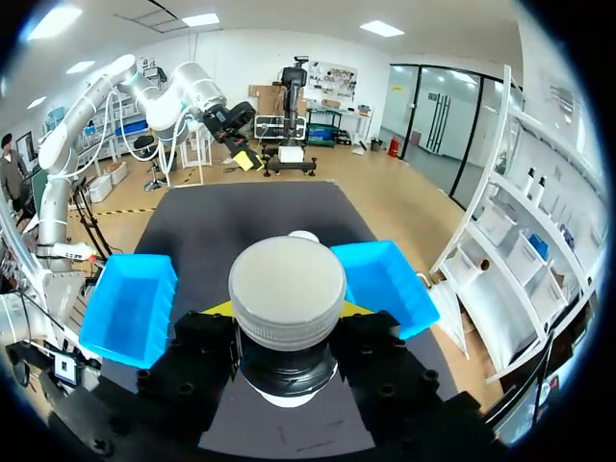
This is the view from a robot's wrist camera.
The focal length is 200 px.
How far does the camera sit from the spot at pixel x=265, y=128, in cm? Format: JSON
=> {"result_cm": 327}
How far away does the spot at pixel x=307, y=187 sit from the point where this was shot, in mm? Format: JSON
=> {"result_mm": 768}
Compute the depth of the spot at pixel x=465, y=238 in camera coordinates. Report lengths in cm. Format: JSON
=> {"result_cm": 118}
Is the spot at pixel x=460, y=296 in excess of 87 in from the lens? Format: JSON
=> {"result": false}
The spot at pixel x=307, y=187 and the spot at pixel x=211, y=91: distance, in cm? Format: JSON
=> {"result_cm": 49}
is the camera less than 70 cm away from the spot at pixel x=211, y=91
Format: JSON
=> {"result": true}
